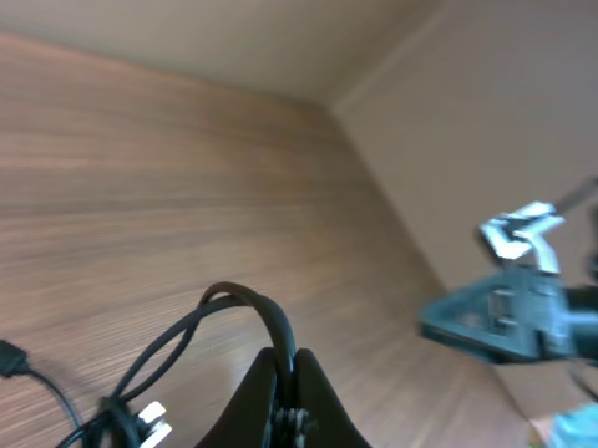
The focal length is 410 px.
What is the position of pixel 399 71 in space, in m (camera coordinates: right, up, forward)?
(0.219, 0.335, 0.889)

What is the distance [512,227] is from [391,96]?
2.038 ft

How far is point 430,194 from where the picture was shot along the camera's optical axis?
2.881 feet

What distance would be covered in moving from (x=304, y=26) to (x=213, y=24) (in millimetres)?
177

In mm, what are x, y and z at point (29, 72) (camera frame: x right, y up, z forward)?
(-288, 162, 421)

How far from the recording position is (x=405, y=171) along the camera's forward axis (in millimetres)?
905

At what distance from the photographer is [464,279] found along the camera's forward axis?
0.851 m

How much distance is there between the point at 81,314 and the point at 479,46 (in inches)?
32.34

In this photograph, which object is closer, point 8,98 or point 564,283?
point 8,98

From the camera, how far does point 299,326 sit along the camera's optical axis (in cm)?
49.7

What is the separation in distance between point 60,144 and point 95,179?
4.8 centimetres

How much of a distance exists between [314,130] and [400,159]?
211 mm

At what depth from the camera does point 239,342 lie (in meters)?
0.422

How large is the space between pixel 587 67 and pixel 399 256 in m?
0.458

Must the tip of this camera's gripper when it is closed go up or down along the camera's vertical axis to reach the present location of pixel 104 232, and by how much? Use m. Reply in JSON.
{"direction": "up", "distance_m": 0.026}

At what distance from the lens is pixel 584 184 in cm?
71.5

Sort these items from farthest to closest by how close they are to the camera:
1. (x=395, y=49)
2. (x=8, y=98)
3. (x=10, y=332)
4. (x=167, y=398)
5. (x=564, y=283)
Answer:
1. (x=395, y=49)
2. (x=564, y=283)
3. (x=8, y=98)
4. (x=167, y=398)
5. (x=10, y=332)

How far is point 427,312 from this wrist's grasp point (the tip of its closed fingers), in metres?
0.253

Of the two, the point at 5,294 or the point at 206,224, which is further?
the point at 206,224

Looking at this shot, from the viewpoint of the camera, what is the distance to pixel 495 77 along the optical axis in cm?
78.1

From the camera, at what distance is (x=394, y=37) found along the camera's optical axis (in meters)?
0.856

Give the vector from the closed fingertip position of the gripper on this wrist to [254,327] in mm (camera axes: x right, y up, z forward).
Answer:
(-46, -82, 352)

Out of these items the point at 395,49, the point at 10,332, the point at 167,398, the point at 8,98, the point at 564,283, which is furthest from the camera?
the point at 395,49

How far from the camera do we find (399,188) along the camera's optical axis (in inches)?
36.12

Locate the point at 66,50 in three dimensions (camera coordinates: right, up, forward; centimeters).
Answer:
(-28.1, 21.0, 47.7)

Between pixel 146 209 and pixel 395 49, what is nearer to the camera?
pixel 146 209

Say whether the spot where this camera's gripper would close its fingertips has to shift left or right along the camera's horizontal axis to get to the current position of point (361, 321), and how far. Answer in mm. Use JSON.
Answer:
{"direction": "right", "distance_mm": 95}
